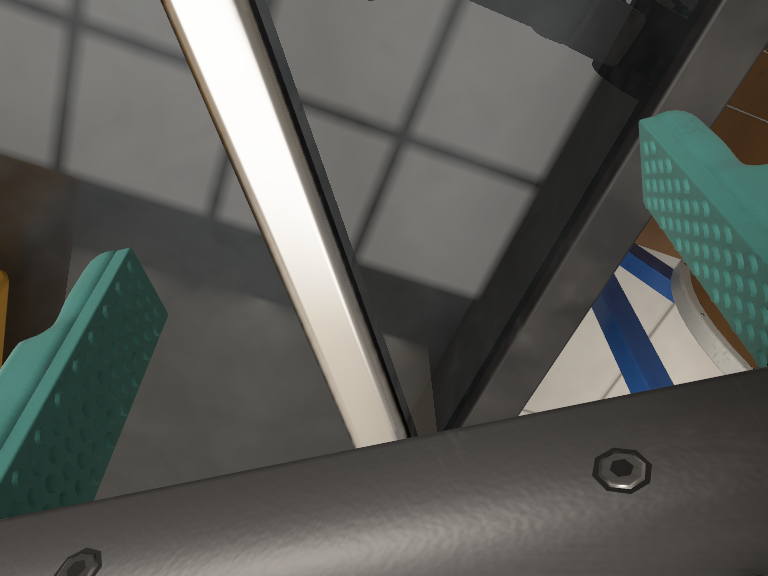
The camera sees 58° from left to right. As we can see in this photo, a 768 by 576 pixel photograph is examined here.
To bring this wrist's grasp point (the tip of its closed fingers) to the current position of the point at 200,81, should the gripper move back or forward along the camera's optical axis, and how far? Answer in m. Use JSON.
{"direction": "forward", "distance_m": 0.136}

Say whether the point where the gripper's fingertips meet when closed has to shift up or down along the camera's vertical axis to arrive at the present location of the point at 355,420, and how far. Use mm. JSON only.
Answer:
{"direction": "down", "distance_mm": 91}

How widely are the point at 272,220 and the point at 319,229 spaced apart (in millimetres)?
22

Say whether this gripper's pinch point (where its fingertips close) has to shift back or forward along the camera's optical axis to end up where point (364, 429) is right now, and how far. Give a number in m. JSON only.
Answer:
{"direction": "forward", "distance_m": 0.253}

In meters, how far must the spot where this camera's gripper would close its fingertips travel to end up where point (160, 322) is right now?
0.057

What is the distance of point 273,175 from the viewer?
1.024 feet

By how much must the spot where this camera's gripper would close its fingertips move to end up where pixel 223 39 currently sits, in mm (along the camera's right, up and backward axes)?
(-65, 86, -126)

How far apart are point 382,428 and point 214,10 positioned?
0.795 feet

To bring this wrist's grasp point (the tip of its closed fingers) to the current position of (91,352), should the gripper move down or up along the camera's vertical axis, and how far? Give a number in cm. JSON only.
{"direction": "down", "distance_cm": 2.6}

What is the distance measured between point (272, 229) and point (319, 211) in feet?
0.079

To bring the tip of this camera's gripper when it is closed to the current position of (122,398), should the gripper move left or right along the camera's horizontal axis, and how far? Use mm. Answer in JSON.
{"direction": "left", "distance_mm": 52}

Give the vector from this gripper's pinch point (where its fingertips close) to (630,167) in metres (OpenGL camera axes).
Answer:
(0.117, 0.043, -0.174)

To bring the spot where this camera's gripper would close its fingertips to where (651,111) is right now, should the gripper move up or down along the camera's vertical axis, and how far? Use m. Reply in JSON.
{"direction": "up", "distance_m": 0.066}

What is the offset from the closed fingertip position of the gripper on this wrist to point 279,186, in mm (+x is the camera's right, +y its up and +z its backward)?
(-48, 32, -163)

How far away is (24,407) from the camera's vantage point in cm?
11.3

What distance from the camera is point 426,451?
6.5 centimetres

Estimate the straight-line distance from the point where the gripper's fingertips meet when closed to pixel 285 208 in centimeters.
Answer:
17.7

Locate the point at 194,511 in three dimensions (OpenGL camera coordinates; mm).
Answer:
(-18, -22, -67)

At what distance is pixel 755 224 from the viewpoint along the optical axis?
0.333 feet

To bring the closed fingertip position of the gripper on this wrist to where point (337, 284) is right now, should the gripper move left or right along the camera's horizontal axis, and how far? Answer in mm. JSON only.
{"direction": "left", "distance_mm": 23}
